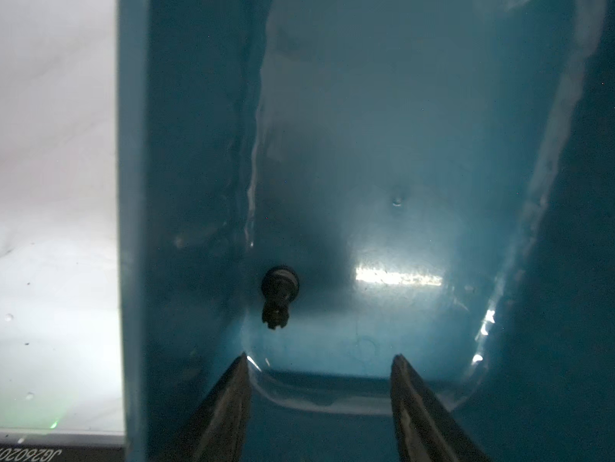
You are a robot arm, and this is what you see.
What's the range from the camera to point (584, 335) (millimetres)? Reply in plain English.
100 millimetres from the camera.
I want to know how far point (89, 384) is from the camera. Give it in millimetres. Reply in plain English.
Roughly 144 millimetres.
Is point (298, 365) less than 80 millimetres away from where the picture was taken? Write 1 for yes and 0 for no.
0
distance from camera to point (449, 56) (millimetres)? Reply in plain English.
I'd estimate 106 millimetres.
How far is point (371, 225) from where the picture was taken (millimetres)? Reply in plain English.
123 millimetres.
Point (601, 139) is how far from the camera (millimetres)? Reply in plain English.
Estimated at 99 millimetres.
need distance point (601, 139) to point (371, 225)
Give it in millimetres. Reply in plain English.
approx 99 millimetres
